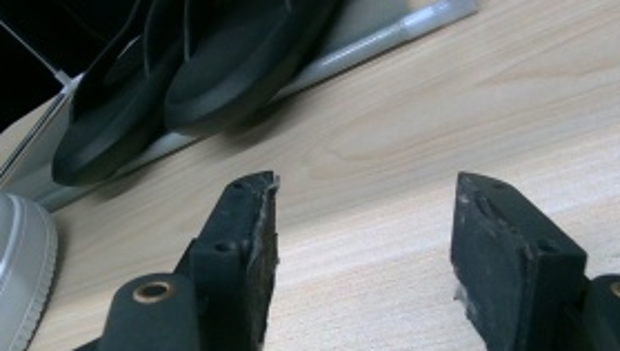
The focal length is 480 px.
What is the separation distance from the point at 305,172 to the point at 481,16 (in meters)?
0.11

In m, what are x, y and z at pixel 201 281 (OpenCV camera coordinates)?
(-0.016, 0.016, 0.073)

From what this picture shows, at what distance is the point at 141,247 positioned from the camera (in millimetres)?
256

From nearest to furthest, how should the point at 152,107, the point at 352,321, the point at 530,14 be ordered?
the point at 352,321
the point at 530,14
the point at 152,107

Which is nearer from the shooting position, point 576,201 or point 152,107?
point 576,201

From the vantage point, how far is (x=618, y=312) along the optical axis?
2.42 inches

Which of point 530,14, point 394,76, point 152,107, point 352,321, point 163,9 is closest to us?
point 352,321

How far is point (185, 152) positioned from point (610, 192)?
233mm

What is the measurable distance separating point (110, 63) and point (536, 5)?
1.058 feet

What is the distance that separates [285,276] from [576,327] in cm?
12.4

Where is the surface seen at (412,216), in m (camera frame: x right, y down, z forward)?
(0.035, 0.014, 0.164)

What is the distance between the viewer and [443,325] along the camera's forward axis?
5.22 inches

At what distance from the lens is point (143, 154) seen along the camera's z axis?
309mm

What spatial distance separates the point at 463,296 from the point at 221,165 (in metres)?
0.16

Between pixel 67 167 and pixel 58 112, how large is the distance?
29.5 centimetres

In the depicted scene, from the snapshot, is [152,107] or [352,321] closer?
[352,321]

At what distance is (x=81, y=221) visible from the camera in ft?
1.06

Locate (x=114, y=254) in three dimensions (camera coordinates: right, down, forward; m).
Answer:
(-0.107, 0.043, 0.268)

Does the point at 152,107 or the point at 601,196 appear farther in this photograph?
the point at 152,107

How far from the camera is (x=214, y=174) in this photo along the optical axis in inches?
10.27

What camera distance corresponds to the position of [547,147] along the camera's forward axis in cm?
15.0

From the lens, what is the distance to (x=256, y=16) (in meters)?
0.28

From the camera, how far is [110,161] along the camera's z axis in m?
0.29
